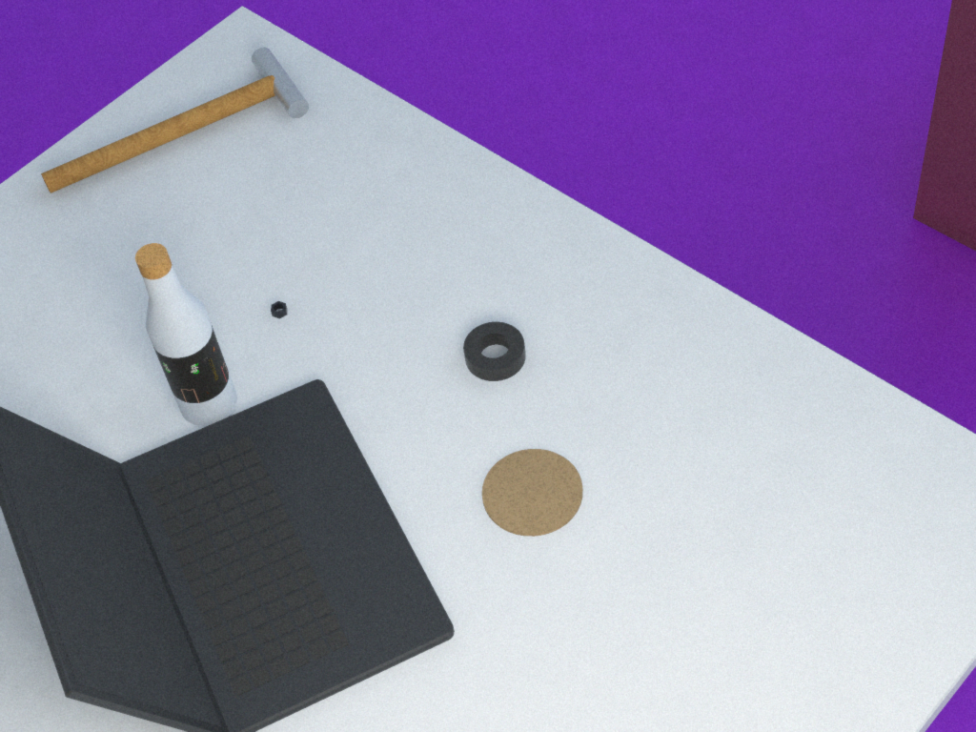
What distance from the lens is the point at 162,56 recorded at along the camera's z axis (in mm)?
3260

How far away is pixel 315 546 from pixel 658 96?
5.758 feet

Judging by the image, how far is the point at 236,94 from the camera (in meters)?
1.894

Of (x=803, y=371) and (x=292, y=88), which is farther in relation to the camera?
(x=292, y=88)

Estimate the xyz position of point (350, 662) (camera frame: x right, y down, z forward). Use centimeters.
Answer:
(-12.4, 26.8, 144.4)

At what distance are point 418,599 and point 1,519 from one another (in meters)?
0.438

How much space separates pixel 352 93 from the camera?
1.914 metres

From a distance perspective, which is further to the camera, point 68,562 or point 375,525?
point 375,525

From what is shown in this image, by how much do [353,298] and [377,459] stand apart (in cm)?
21.3

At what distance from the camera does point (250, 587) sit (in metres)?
1.500

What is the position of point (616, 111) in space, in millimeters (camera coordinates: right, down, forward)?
(244, -483, 3046)

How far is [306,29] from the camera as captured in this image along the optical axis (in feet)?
10.733

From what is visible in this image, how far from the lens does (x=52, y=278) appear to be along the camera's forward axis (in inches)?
69.95

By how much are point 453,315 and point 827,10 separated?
175.6 cm

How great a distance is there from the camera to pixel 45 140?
314.0 centimetres

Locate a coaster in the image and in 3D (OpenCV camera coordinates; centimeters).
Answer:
(532, 492), at (4.3, 12.2, 154.6)

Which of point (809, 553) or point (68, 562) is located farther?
point (809, 553)

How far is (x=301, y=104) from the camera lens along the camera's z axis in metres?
1.884
